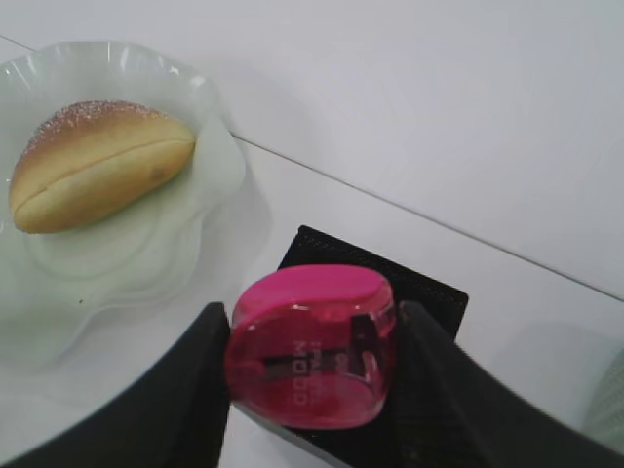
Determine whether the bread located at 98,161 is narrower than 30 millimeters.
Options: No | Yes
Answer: No
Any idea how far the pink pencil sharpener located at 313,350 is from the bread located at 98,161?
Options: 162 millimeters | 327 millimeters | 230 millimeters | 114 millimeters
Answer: 230 millimeters
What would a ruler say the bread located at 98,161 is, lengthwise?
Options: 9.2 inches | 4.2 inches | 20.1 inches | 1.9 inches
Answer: 4.2 inches
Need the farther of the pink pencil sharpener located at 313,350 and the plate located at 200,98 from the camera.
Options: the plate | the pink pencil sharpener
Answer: the plate
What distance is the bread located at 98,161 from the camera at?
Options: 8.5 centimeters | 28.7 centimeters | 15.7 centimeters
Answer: 28.7 centimeters
